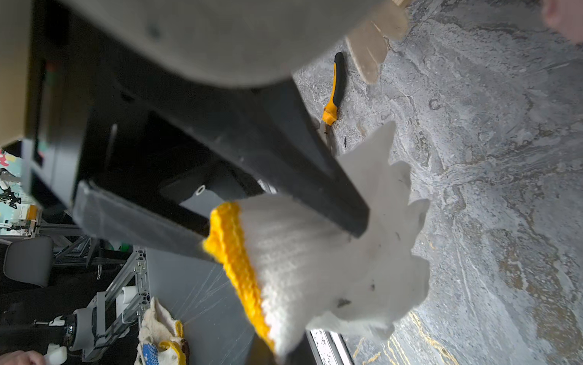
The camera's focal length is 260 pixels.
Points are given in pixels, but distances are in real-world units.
Going straight from pixel 341,361 to pixel 535,51 covers 38.0 centimeters.
Pixel 534,80 sits 25.4 centimeters from the camera.
The camera is separated from pixel 2,249 by 142.8 centimeters.
